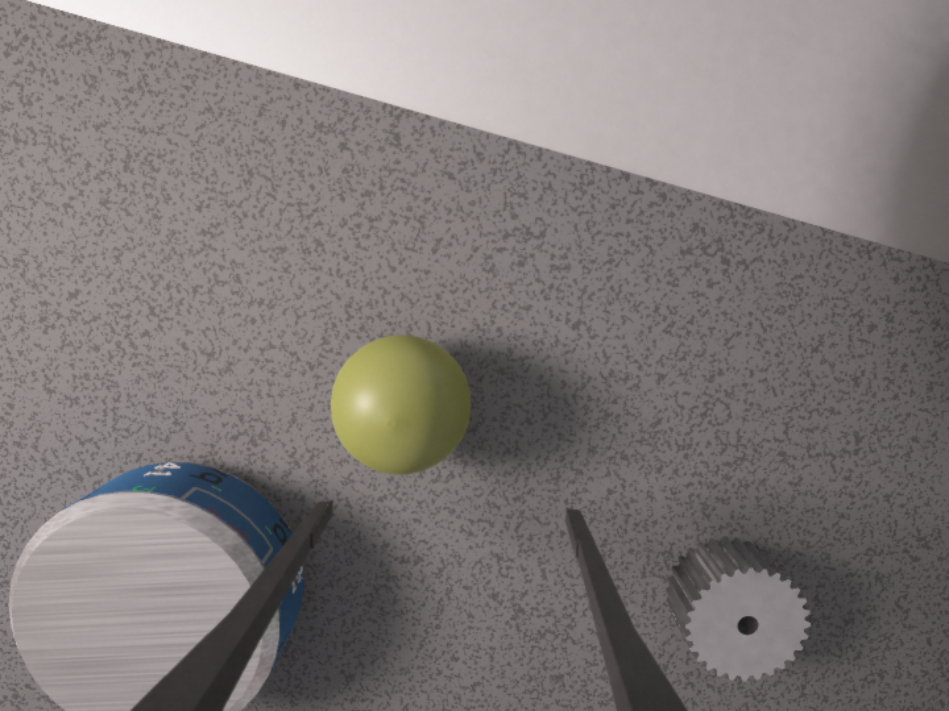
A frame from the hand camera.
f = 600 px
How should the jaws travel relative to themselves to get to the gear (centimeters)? right 9.3; down 4.0; forward 1.5
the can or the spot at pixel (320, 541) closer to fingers spot at pixel (320, 541)
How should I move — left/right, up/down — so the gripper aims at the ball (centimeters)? left 1.2; up 3.4
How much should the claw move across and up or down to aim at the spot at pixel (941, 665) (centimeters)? right 18.0; down 7.7
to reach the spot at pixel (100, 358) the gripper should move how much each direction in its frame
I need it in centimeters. left 12.2; up 3.8; forward 3.5
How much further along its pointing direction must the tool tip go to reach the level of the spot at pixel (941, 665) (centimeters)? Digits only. 3.7
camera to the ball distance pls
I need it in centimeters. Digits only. 16.5
